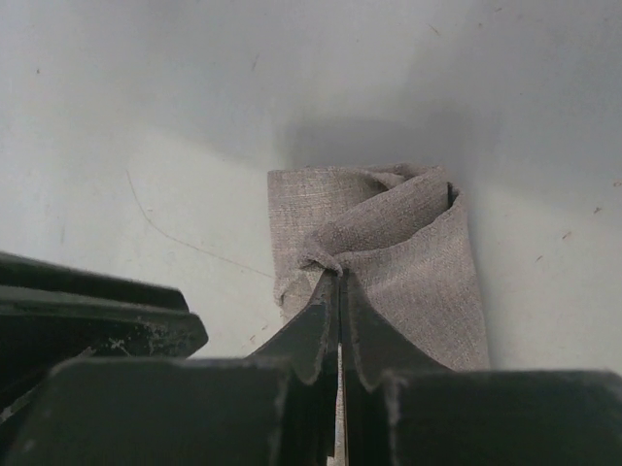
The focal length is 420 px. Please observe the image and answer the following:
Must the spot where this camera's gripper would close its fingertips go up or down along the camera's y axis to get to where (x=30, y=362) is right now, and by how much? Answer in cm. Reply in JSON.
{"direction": "down", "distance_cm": 1.8}

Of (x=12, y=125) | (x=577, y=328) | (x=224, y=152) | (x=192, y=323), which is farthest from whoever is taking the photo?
(x=12, y=125)

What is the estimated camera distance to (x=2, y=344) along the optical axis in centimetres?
11.2

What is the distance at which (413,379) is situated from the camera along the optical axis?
0.106 ft

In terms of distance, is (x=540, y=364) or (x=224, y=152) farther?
(x=224, y=152)

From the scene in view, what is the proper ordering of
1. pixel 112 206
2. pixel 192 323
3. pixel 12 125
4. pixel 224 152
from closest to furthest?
pixel 192 323 < pixel 224 152 < pixel 112 206 < pixel 12 125

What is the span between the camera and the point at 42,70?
281 mm

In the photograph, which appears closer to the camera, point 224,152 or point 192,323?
point 192,323

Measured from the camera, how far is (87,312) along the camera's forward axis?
0.124m

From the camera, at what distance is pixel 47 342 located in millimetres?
119

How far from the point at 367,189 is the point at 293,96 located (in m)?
0.068

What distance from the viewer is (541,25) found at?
162 mm

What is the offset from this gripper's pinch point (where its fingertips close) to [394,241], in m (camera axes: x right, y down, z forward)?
(0.022, -0.014, 0.011)

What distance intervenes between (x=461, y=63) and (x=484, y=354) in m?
0.129

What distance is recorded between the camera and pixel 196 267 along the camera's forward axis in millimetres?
256

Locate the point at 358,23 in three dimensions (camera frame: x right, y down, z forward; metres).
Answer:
(0.022, -0.098, 0.193)

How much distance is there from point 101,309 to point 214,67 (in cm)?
15.0

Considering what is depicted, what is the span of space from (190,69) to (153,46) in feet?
0.094

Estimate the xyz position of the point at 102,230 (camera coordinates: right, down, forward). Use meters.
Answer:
(-0.135, -0.002, 0.283)

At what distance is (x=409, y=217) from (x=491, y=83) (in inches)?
2.81

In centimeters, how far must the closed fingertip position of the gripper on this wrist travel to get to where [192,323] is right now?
5.4

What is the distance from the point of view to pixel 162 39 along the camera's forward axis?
0.239m

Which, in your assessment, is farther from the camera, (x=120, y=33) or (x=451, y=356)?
(x=120, y=33)

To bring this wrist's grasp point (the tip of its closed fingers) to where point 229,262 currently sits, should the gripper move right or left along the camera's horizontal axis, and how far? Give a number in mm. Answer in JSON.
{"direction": "left", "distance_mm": 57}

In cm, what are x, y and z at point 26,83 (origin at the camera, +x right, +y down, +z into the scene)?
(-18.6, -9.9, 28.8)

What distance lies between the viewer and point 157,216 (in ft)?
0.859

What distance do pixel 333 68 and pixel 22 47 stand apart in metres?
0.217
